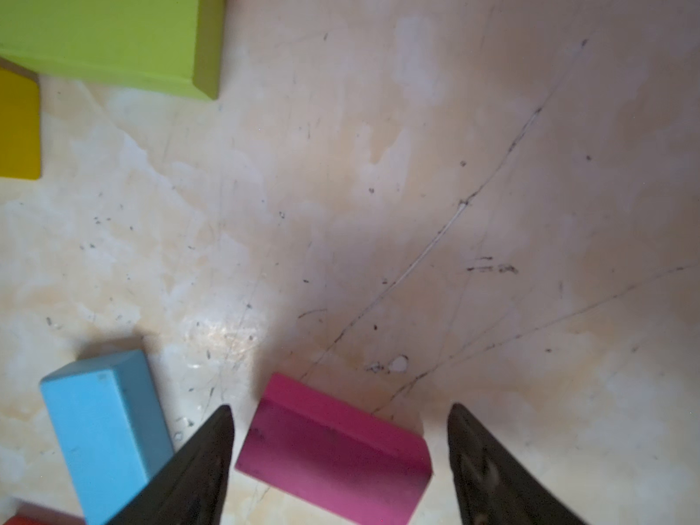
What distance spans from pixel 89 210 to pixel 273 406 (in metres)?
0.090

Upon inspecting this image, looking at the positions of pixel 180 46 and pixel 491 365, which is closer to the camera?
pixel 180 46

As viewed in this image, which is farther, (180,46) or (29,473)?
(29,473)

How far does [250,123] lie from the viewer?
0.095m

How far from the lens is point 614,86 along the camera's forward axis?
0.310 ft

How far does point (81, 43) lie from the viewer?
0.259ft

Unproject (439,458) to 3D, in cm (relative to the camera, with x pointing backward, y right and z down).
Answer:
(-11.3, 3.3, 6.8)

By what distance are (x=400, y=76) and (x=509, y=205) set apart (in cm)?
5.2

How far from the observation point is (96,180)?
97 mm

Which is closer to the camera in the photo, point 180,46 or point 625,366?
point 180,46

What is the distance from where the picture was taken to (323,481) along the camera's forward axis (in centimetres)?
9.7

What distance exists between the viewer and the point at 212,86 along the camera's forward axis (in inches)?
3.52

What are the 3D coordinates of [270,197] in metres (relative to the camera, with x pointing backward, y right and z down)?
(-0.098, -0.027, -0.021)

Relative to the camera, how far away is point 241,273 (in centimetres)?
10.2

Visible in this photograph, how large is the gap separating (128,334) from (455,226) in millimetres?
123

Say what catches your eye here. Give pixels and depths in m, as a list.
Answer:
- magenta block [337, 449]: 0.095 m

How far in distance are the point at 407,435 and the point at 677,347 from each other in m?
0.097

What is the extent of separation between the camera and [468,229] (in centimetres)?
10.0
